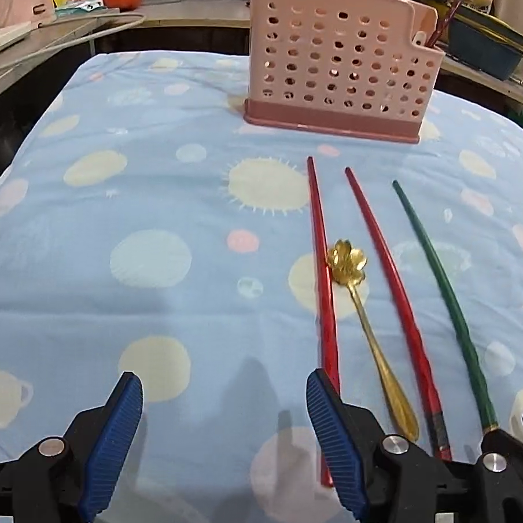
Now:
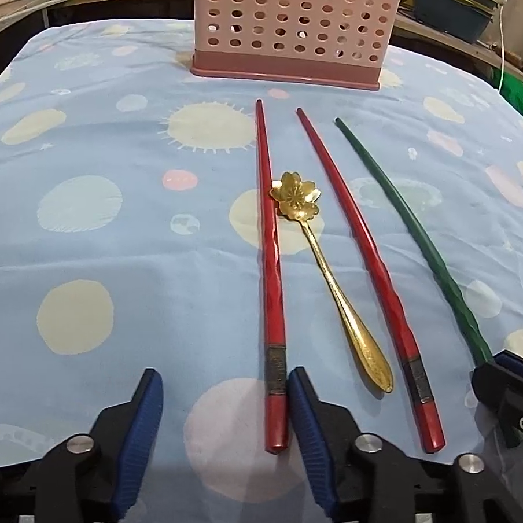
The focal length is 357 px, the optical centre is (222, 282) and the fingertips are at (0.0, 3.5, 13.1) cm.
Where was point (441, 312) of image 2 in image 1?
[462, 372]
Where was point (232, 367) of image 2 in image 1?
[290, 418]
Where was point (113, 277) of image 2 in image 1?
[187, 335]
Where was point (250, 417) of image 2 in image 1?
[304, 459]
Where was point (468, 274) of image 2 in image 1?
[488, 336]
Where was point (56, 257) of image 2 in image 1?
[132, 310]
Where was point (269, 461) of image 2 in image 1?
[320, 494]
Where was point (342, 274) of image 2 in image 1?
[382, 337]
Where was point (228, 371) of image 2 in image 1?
[287, 420]
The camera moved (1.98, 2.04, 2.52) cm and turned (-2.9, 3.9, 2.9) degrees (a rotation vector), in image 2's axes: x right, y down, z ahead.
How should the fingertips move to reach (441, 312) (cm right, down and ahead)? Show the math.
Same point in image 1: (462, 372)
Lens distortion: too large to triangulate
Depth ≈ 14.9 cm
Right of the camera ≈ 10.6 cm
Down from the camera ≈ 1.4 cm
Offset = (right, down, depth) − fingertips = (10.6, 1.4, 14.9) − (0.0, 3.5, 13.1) = (10.6, -2.1, 1.8) cm
Would the fingertips close on that exact spot? no
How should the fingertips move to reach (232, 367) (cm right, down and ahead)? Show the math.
Same point in image 1: (290, 418)
Lens distortion: too large to triangulate
Depth ≈ 13.2 cm
Right of the camera = (x − centre x) × depth ÷ focal length = (232 − 222) × 13.2 ÷ 357 = 0.4 cm
Down from the camera = (y − centre y) × depth ÷ focal length = (367 − 282) × 13.2 ÷ 357 = 3.1 cm
Offset = (right, down, depth) − fingertips = (0.4, 3.1, 13.2) − (0.0, 3.5, 13.1) = (0.4, -0.4, 0.1) cm
Would the fingertips close on that exact spot? yes
